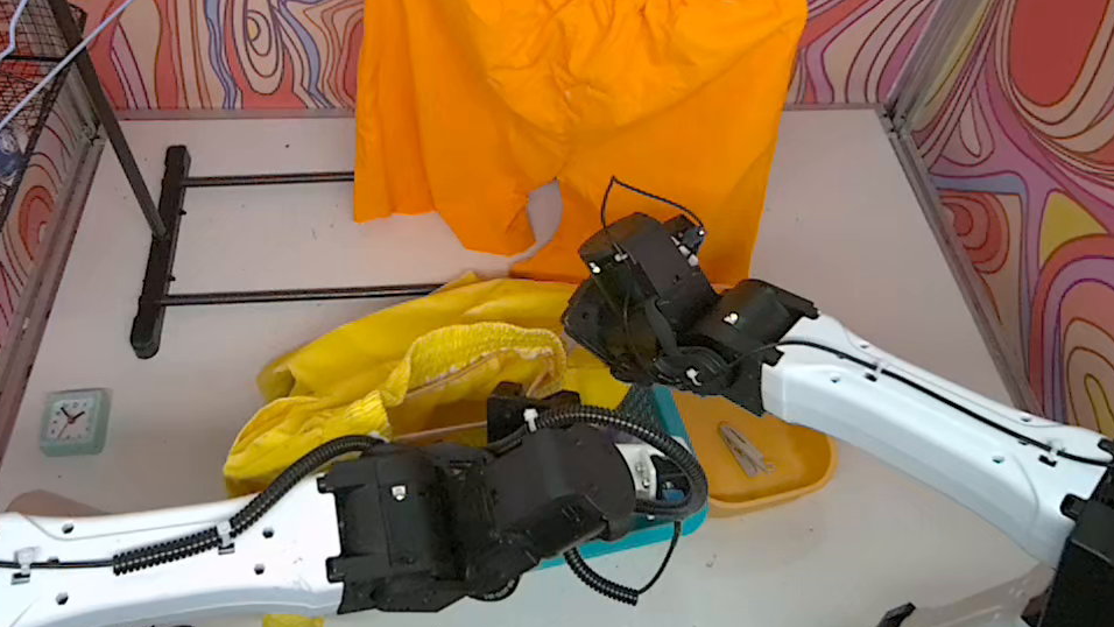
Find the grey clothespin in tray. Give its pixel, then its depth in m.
(752, 459), 0.874 m
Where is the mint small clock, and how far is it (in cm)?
(79, 420), 90.9 cm
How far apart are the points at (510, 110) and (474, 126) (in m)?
0.138
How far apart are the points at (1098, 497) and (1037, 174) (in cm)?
65.4
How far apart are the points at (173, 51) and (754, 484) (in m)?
0.907
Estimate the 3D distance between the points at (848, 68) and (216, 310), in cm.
92.8
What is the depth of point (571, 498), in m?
0.458
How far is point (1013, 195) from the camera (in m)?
1.023
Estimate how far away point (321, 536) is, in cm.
45.4
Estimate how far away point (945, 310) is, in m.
1.026
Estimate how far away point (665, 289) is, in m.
0.620
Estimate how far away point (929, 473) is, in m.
0.493
